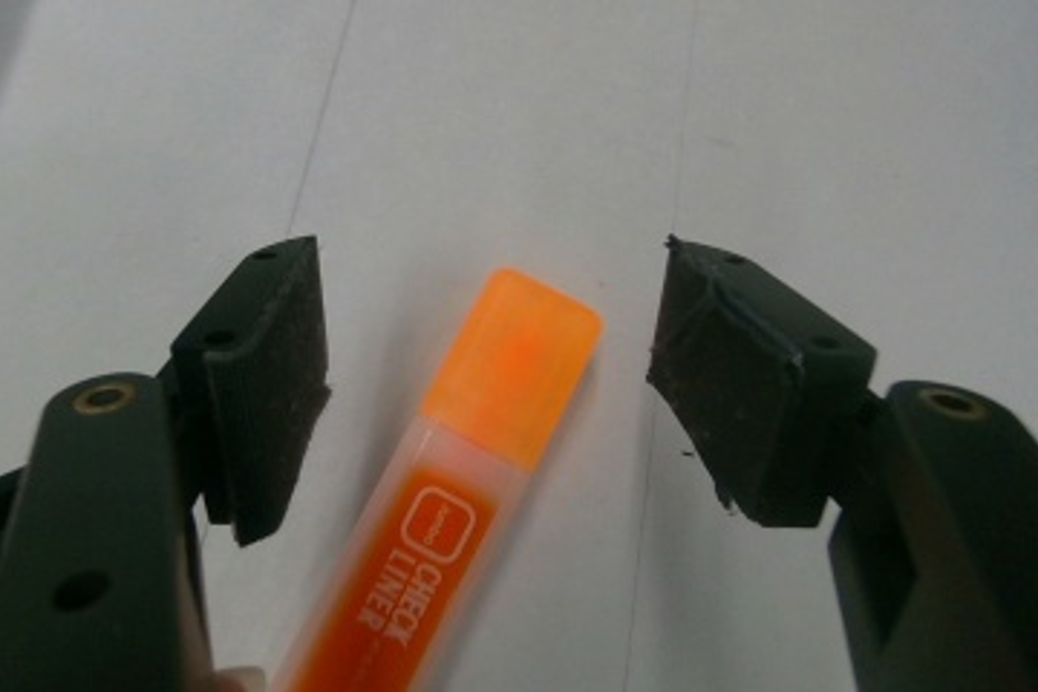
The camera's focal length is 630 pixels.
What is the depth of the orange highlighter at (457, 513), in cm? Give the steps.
Real span ≈ 2.5 cm
Endpoints: (383, 474), (498, 535)
Span in the image = √((498 − 383)² + (535 − 474)²) = 130 px
Depth = focal length × real span ÷ span in the image = 630 × 2.5 ÷ 130 = 12.1 cm
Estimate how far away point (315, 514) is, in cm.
13.4
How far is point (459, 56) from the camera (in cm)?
16.4
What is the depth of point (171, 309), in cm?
14.5
